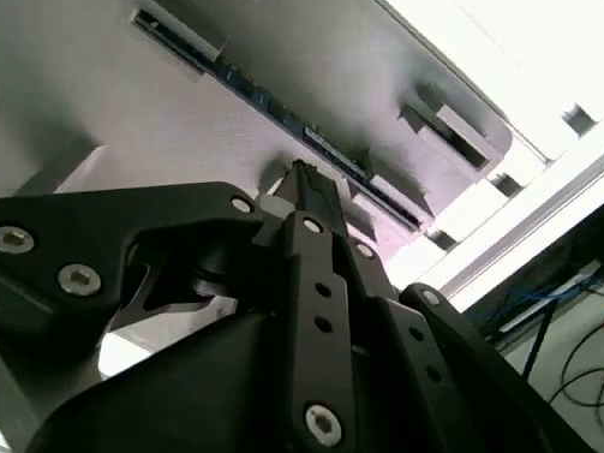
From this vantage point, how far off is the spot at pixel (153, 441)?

Estimated at 5.9 centimeters.

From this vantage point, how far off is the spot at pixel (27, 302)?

Estimated at 6.7 centimeters.

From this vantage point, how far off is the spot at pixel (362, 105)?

Estimated at 20.1 centimeters.

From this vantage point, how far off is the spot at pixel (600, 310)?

Estimated at 121.4 centimeters.

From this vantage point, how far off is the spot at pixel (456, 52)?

Estimated at 19.6 centimeters.

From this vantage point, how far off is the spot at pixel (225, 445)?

Estimated at 6.4 centimeters.

